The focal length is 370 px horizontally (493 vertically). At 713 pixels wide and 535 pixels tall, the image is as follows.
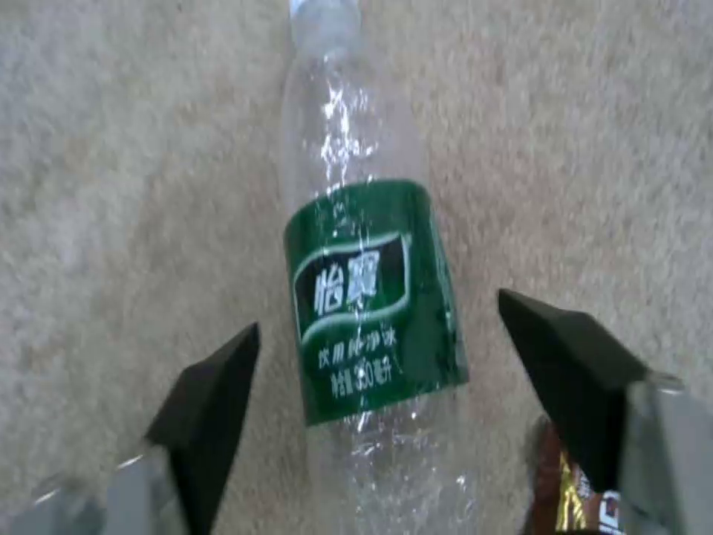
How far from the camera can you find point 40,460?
0.486 ft

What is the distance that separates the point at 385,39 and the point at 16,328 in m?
0.200

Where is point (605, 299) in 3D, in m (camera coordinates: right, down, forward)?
(0.119, 0.013, 0.171)

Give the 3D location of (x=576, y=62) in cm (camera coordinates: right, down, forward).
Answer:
(11.9, -8.1, 19.4)

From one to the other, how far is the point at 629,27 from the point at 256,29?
20.4 cm

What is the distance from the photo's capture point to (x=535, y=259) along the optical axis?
0.174 m

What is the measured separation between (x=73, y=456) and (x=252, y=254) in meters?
0.096

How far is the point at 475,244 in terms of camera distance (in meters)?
0.174

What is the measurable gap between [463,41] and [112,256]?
191 mm

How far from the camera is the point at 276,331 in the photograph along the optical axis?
0.531 ft

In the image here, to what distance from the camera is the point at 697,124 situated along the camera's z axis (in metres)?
0.191

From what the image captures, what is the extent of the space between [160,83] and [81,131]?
0.134 ft

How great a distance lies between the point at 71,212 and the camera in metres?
0.167

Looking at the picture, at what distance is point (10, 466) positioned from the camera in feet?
0.484

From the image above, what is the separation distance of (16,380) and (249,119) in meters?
0.132

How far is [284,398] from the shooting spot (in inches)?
6.18

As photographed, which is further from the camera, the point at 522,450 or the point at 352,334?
the point at 522,450

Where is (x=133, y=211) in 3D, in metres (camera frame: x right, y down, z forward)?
(-0.104, -0.018, 0.168)

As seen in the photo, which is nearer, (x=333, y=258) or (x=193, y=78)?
(x=333, y=258)

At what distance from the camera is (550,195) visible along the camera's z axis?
0.180m
